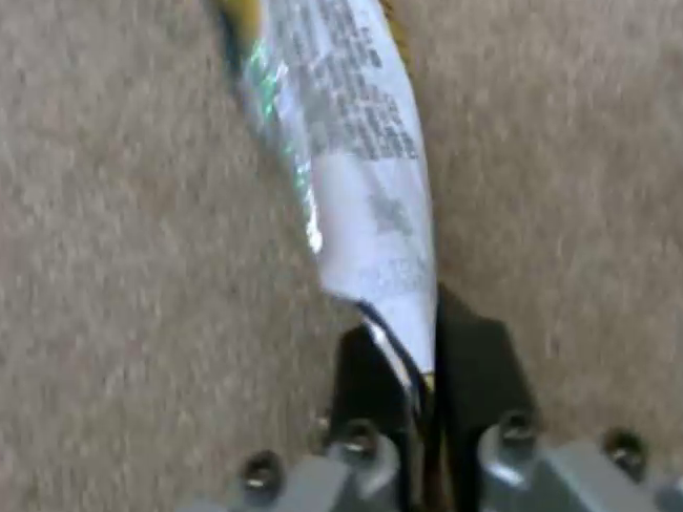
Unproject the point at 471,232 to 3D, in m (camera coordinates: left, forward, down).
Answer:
(-0.038, 0.149, -0.005)

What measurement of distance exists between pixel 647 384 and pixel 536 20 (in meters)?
0.094

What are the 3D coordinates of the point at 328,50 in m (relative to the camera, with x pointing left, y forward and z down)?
(0.003, 0.125, -0.037)

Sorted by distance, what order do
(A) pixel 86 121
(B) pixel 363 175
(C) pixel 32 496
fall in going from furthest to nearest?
(A) pixel 86 121
(C) pixel 32 496
(B) pixel 363 175

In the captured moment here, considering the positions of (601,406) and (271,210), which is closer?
(601,406)

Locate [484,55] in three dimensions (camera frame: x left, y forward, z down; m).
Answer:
(-0.047, 0.167, -0.049)

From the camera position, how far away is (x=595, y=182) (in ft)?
0.487

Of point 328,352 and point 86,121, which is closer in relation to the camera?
point 328,352

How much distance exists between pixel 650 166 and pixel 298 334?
0.109 meters

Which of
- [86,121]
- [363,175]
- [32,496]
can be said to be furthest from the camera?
[86,121]

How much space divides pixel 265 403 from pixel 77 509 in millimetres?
52

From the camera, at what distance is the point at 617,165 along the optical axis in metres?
0.149

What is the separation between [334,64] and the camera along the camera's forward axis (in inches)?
4.88

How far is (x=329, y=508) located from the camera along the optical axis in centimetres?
7.7

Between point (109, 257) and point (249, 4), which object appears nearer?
point (249, 4)

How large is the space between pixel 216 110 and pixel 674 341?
14.5 centimetres

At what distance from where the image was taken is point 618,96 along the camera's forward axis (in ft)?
0.511

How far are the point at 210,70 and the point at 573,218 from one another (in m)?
0.122

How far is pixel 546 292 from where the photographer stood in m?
0.141

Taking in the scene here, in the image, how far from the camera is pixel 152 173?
169 millimetres

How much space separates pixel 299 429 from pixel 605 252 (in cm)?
9.2

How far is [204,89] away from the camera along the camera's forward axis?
17.6cm

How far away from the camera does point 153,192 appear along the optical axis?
167 millimetres
